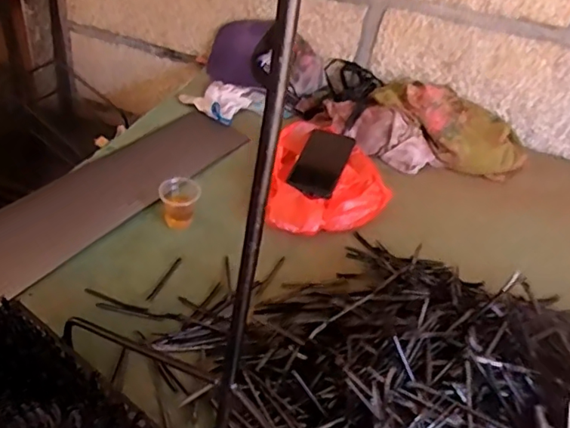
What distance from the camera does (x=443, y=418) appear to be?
53.6 centimetres

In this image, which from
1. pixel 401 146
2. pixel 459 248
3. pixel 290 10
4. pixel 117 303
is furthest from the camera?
pixel 401 146

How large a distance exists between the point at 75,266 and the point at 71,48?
0.86 m

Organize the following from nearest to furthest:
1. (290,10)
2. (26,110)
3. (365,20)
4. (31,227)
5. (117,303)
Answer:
(290,10), (117,303), (31,227), (365,20), (26,110)

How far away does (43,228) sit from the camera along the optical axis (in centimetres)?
81.1

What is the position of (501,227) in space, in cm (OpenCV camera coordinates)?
(33.3, 2.1, 92.6)

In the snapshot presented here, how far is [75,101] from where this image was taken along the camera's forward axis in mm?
1447

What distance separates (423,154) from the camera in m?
0.99

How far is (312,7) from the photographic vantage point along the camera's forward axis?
1124mm

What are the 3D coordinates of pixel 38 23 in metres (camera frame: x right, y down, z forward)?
(-0.672, -0.522, 1.373)

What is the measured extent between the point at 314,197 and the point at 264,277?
158 mm

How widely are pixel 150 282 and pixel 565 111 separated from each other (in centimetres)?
80.5

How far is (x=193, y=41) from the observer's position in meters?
1.29

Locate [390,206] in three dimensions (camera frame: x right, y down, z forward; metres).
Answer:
(0.164, -0.012, 0.912)

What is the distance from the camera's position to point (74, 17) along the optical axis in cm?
132.0

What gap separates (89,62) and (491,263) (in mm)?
1089

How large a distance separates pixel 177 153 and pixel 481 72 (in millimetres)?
586

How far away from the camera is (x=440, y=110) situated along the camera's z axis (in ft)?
3.37

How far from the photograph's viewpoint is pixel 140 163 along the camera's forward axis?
0.92 metres

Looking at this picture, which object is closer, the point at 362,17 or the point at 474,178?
the point at 474,178

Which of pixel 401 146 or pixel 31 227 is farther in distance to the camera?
pixel 401 146

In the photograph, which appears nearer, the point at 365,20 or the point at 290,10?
the point at 290,10

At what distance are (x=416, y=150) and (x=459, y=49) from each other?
0.24m
